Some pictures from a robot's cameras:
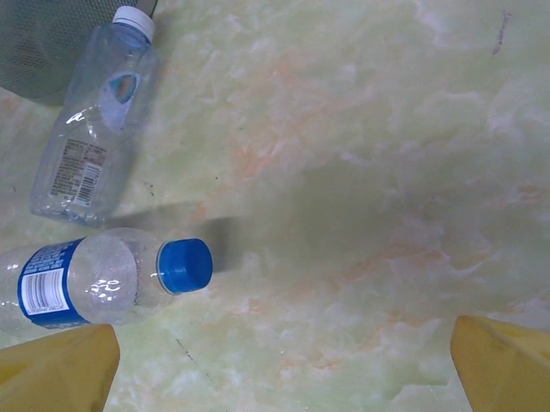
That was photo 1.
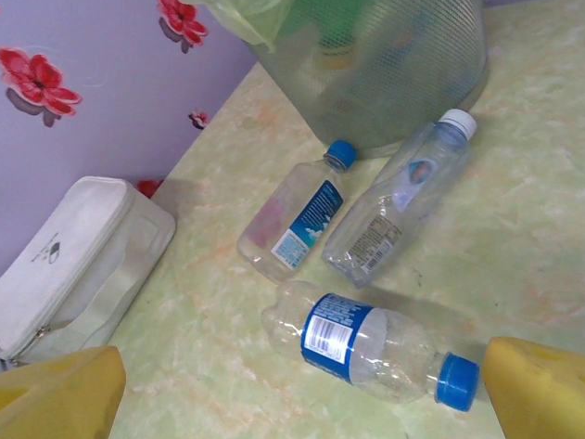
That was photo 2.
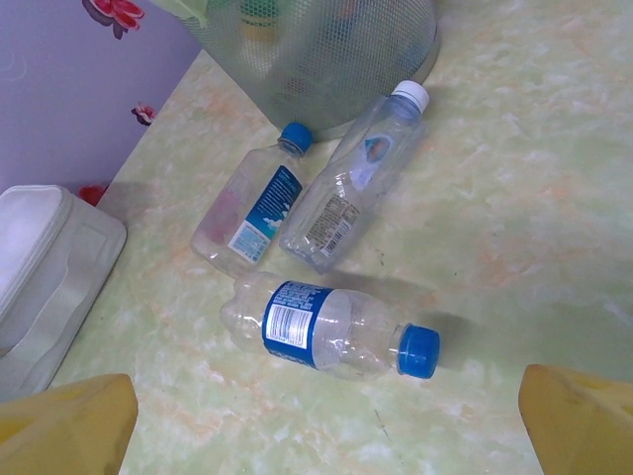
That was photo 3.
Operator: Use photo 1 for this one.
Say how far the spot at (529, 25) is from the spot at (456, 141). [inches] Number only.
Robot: 3.0
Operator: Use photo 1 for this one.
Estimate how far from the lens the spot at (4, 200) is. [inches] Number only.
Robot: 13.5
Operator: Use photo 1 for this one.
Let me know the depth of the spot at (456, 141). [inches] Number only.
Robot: 7.1
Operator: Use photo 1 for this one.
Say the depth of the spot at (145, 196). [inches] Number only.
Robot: 10.3
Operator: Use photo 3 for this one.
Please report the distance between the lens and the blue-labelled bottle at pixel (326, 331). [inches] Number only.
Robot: 9.6
